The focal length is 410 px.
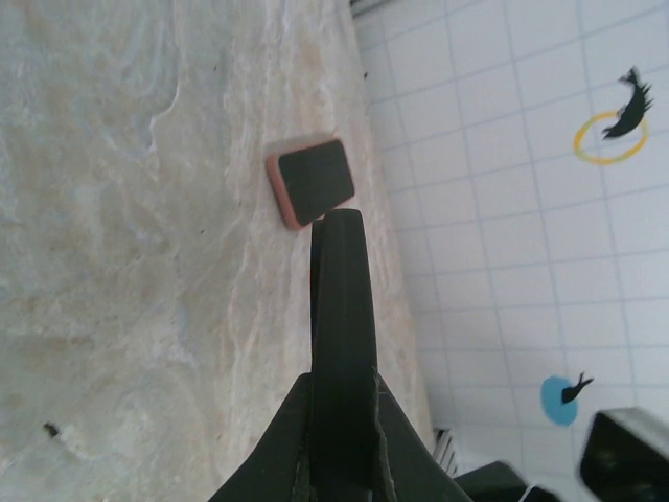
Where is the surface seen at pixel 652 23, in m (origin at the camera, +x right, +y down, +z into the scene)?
(0.384, -0.276, 0.489)

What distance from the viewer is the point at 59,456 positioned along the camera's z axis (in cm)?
20.2

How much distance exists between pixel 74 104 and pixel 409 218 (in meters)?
0.527

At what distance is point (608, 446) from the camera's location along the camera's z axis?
0.593 ft

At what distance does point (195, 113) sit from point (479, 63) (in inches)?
17.71

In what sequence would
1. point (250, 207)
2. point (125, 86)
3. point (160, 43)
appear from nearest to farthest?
point (125, 86), point (160, 43), point (250, 207)

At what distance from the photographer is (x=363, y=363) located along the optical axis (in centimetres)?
7.7

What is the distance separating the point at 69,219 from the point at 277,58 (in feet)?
0.899

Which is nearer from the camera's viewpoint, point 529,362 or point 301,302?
point 301,302

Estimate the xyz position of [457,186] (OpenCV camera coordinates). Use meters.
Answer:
(0.192, -0.103, 0.635)

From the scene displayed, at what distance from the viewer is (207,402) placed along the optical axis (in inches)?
11.15

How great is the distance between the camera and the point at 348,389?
0.247 ft

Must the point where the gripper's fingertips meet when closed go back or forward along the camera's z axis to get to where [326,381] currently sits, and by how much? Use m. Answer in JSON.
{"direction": "back", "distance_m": 0.020}

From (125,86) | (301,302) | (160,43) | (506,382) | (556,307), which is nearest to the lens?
(125,86)

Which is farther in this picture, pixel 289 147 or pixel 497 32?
pixel 497 32

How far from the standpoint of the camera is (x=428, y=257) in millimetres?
680

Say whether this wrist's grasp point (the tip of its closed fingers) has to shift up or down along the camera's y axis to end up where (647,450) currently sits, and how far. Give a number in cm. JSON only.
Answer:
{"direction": "down", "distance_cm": 4.8}

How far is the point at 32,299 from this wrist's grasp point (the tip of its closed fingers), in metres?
0.183

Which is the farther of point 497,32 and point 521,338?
point 521,338

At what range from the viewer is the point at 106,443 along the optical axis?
0.221 metres

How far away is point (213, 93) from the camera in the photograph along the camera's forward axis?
32.6 cm

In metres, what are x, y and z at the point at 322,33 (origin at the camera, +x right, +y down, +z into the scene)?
(-0.013, -0.268, 0.500)

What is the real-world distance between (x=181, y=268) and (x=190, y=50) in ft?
0.552

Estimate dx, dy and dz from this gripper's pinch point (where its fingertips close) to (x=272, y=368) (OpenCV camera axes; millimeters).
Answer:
(-53, 64, 250)

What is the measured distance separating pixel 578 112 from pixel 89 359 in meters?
0.613

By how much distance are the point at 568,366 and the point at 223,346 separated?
1.798ft

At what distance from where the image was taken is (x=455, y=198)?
640mm
